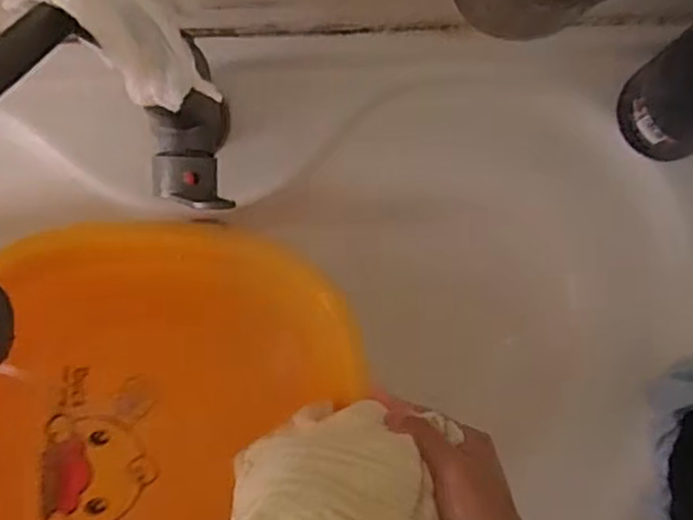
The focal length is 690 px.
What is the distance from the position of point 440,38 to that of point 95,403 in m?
0.391

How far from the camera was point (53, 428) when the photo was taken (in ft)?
1.645

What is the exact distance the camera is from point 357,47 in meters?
0.563

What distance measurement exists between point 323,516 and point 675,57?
1.217 ft

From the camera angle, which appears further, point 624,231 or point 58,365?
point 624,231

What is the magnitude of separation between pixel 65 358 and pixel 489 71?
0.403 metres

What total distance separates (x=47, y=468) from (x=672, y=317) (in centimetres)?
50.7

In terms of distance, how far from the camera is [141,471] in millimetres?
494

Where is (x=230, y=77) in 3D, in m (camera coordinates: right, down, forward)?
(-0.087, -0.137, 0.530)

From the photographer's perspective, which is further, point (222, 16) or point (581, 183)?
point (581, 183)

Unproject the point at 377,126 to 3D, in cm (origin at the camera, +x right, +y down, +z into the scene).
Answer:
(2.7, -11.3, 59.8)

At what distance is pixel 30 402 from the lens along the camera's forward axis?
48.6 centimetres

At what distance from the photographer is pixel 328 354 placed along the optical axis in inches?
19.18

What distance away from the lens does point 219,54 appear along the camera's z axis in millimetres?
530

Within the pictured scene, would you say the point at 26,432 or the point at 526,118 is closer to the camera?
the point at 26,432

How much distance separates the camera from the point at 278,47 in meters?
0.549

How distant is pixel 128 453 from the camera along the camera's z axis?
0.499 m

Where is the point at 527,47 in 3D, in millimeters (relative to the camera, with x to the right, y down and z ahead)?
(141, -164, 546)

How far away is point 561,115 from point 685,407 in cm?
24.6

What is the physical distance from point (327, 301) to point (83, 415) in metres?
0.205

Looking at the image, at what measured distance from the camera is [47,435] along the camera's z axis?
49.8cm
